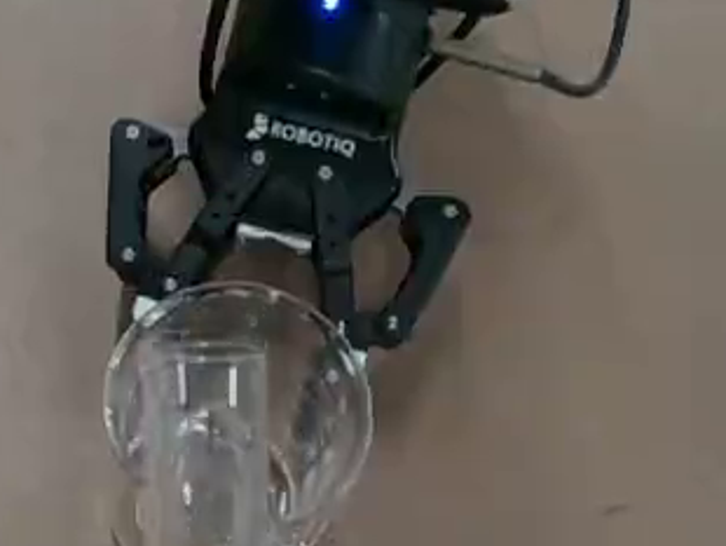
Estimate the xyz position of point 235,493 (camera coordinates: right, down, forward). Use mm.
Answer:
(-20, 34, 137)

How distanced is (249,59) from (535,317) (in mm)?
176

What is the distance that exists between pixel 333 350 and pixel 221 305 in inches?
1.35

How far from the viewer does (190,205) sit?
40.0 centimetres

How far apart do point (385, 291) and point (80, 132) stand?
15.4 cm

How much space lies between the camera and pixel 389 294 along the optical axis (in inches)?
15.81

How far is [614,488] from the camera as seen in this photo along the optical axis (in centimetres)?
38.3

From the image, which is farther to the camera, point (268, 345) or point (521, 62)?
point (521, 62)

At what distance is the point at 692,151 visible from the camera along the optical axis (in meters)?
0.502

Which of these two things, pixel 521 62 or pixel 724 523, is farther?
pixel 521 62

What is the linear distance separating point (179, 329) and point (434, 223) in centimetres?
11.4

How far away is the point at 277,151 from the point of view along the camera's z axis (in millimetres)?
329

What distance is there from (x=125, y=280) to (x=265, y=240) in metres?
0.052

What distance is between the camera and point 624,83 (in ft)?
1.694

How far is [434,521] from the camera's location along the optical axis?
0.353 meters

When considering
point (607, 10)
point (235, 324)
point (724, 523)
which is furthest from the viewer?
point (607, 10)

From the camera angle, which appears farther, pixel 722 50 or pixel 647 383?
pixel 722 50

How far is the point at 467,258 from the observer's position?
42.5cm

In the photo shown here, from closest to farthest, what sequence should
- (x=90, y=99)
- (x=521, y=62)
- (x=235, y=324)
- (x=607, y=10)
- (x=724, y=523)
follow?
1. (x=235, y=324)
2. (x=724, y=523)
3. (x=90, y=99)
4. (x=521, y=62)
5. (x=607, y=10)

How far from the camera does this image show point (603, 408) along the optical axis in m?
0.402

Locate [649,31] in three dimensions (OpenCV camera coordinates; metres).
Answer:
(0.160, -0.135, 0.545)

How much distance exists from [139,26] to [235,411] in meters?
0.348

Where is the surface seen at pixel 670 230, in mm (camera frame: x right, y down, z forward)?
(150, -20, 468)
